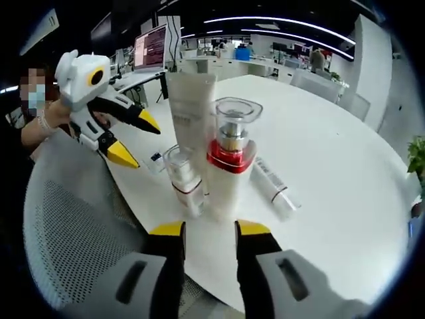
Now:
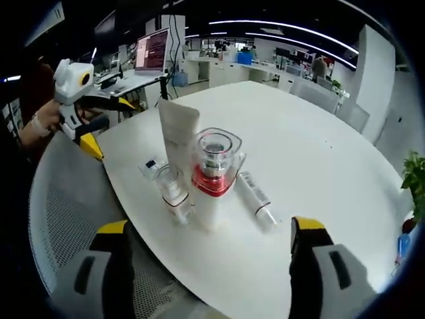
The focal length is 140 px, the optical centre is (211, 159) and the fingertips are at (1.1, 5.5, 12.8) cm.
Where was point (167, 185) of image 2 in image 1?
[178, 166]
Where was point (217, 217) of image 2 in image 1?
[236, 200]
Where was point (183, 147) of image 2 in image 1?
[196, 122]
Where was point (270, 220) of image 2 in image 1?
[288, 207]
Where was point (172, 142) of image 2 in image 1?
[183, 118]
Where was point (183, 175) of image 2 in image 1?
[196, 156]
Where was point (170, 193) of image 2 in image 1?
[182, 176]
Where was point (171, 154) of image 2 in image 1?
[181, 133]
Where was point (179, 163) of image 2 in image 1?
[191, 143]
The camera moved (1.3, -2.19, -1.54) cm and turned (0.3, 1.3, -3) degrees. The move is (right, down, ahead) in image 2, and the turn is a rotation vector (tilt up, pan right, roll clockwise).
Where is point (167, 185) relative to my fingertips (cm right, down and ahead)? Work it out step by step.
In image 1: (178, 166)
Lens distortion: too large to triangulate
Estimated depth: about 13.8 cm
Right of the camera: about -4.6 cm
Down from the camera: about 2.7 cm
Offset = (right, down, depth) - fingertips = (-4.6, 2.7, 13.8) - (1.1, 5.5, 12.8) = (-5.7, -2.8, 1.0) cm
Between the fingers? no
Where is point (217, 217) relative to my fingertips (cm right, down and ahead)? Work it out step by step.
In image 1: (236, 200)
Lens distortion: too large to triangulate
Estimated depth: about 17.1 cm
Right of the camera: about 0.8 cm
Down from the camera: about 7.6 cm
Offset = (right, down, depth) - fingertips = (0.8, 7.6, 17.1) - (1.1, 5.5, 12.8) = (-0.3, 2.1, 4.3) cm
Between the fingers? no
